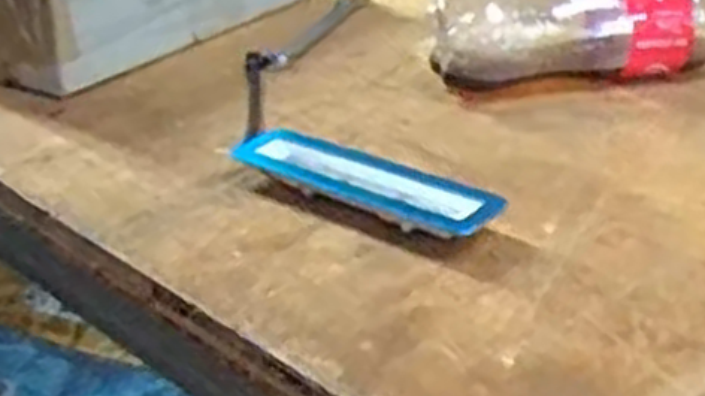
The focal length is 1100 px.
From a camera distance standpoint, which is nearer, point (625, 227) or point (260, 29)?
point (625, 227)

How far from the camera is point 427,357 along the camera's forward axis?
35.2 centimetres

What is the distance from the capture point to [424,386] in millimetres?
341

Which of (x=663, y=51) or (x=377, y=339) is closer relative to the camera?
(x=377, y=339)

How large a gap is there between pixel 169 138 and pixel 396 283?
0.513ft

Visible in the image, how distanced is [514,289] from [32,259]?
20.7 centimetres

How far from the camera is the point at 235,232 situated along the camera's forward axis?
1.391ft

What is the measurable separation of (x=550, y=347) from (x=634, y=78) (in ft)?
0.761

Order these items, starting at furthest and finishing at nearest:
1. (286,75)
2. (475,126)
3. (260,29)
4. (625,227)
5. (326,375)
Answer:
(260,29)
(286,75)
(475,126)
(625,227)
(326,375)

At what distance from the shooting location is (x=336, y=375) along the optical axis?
1.131 feet

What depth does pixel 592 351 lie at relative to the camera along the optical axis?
1.155 feet

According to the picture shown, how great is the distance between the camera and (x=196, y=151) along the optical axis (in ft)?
1.588

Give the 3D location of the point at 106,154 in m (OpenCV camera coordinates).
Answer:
(-0.107, -0.019, 0.482)

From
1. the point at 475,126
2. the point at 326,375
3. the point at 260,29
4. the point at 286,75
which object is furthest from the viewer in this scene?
the point at 260,29

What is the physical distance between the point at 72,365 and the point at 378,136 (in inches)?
30.91

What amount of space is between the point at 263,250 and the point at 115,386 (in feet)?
2.673

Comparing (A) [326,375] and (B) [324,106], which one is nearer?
(A) [326,375]

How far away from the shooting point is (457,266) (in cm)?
40.0

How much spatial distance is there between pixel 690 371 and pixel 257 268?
0.153 m

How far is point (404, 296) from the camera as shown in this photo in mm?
382

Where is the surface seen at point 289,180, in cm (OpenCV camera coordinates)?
(-2.6, -0.7, 44.6)

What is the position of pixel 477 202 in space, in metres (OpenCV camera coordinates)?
(0.046, 0.002, 0.409)

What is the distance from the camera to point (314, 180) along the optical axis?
44.2 centimetres
